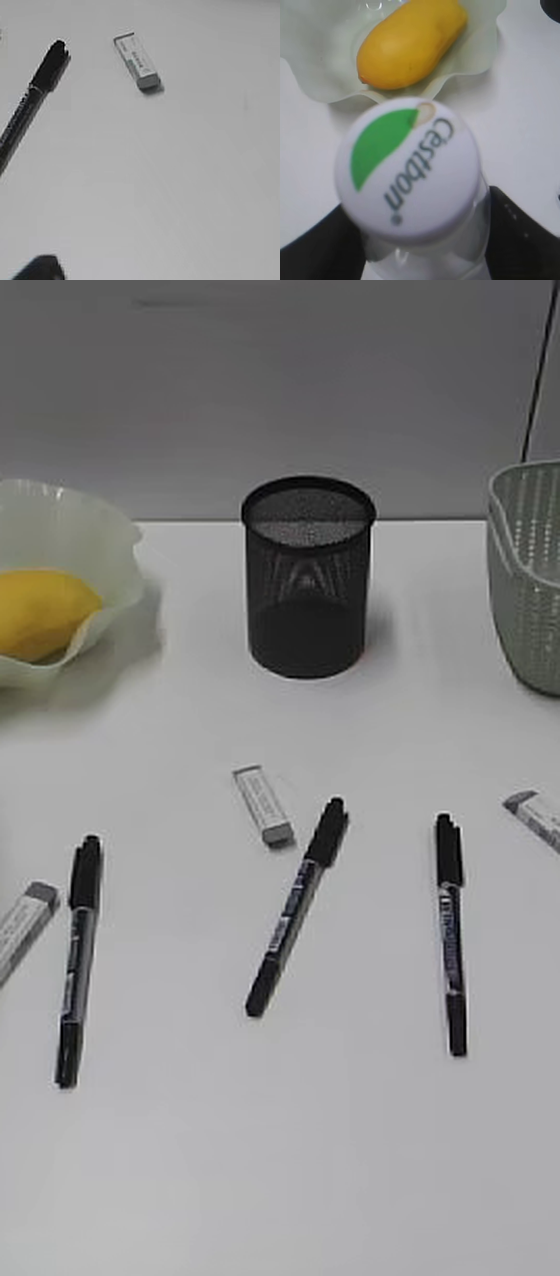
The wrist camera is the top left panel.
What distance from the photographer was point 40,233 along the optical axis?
0.398 meters

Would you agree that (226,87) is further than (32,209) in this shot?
Yes

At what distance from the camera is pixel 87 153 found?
43.3cm

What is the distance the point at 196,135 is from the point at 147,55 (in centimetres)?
7.6

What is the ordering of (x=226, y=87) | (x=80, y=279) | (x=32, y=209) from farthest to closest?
(x=226, y=87) > (x=32, y=209) > (x=80, y=279)

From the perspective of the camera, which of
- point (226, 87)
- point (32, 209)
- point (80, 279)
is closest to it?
point (80, 279)

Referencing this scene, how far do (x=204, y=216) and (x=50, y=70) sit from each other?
0.163 metres

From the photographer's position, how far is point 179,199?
1.314 ft

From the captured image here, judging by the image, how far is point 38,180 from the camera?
1.389 feet

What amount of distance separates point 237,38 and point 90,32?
0.113m

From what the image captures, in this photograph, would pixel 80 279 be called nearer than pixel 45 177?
Yes

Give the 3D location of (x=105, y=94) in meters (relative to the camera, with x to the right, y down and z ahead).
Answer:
(-0.024, -0.032, 0.465)

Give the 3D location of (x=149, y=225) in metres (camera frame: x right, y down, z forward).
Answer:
(0.005, 0.052, 0.392)

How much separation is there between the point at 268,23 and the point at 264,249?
7.83 inches

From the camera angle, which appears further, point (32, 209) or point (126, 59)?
point (126, 59)

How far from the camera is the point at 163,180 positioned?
41.1 cm

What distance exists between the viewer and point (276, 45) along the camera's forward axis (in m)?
0.477

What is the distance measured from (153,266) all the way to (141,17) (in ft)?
0.717

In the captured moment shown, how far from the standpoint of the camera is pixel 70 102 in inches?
18.24

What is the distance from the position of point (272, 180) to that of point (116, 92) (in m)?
0.133

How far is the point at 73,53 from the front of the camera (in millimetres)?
495

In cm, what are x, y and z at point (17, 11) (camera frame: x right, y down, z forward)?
(-9.5, -10.1, 53.2)

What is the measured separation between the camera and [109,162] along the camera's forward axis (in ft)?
1.396
